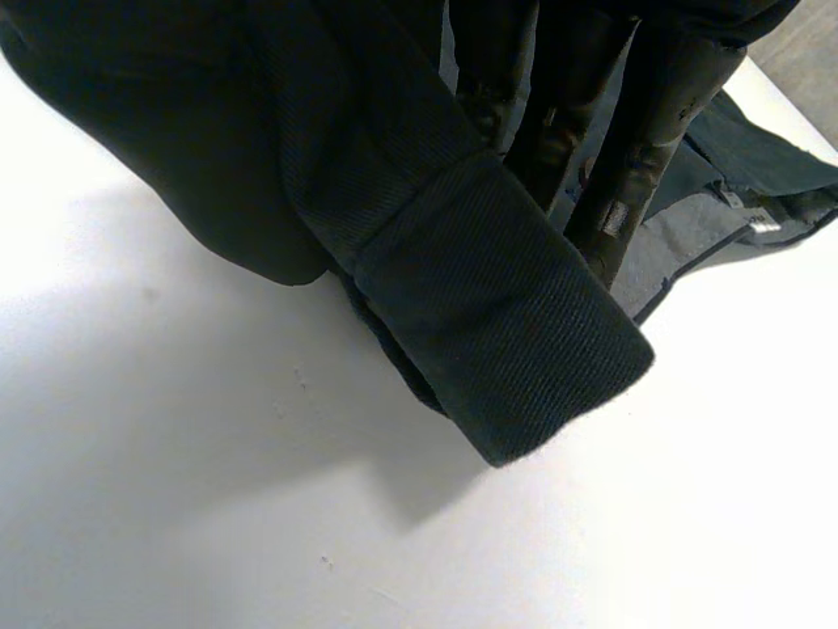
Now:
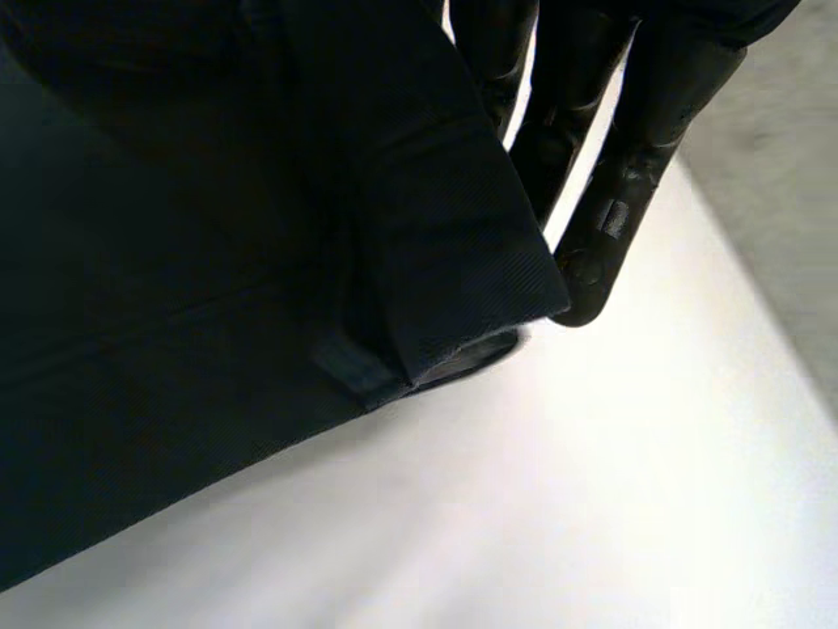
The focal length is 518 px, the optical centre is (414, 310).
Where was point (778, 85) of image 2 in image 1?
out of view
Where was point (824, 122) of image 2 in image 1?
out of view
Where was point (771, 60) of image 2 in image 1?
out of view
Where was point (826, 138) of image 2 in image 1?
out of view
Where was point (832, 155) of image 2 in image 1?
out of view
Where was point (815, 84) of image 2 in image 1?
out of view
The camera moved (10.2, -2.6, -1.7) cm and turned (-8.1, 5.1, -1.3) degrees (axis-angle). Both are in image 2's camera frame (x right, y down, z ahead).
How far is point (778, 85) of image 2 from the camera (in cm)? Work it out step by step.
In image 1: out of view, so can't triangulate
Estimated depth ≈ 53.5 cm
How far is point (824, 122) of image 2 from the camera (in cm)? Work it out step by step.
In image 1: out of view, so can't triangulate
Estimated depth ≈ 51.7 cm
